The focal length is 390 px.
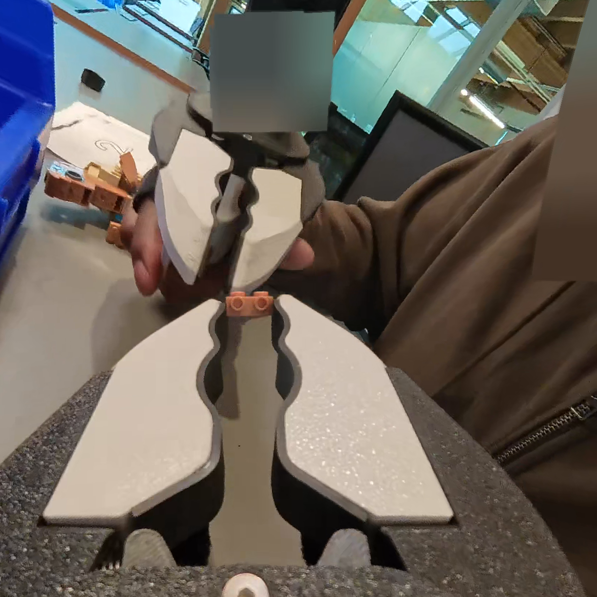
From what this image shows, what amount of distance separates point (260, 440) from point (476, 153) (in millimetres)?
350

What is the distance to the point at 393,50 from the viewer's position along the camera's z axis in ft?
13.428

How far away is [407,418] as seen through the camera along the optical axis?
8.3cm

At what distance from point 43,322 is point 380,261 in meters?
0.328

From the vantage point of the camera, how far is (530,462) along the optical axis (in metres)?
0.243

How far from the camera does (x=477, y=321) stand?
31.7cm

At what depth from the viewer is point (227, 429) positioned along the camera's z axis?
224mm

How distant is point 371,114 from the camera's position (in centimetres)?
404.8

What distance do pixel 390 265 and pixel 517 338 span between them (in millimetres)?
162

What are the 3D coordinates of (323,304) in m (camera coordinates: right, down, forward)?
(0.024, 0.010, 0.436)

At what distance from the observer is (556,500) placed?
0.225 m

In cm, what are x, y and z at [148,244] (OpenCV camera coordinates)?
(-7.9, -2.7, 19.9)

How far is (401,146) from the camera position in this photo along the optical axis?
0.889 meters

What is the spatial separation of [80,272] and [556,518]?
1.060ft

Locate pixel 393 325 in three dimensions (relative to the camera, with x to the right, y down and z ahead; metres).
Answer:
(0.089, 0.030, 0.397)

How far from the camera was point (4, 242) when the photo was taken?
7.51 inches

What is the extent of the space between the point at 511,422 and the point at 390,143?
2.428 ft
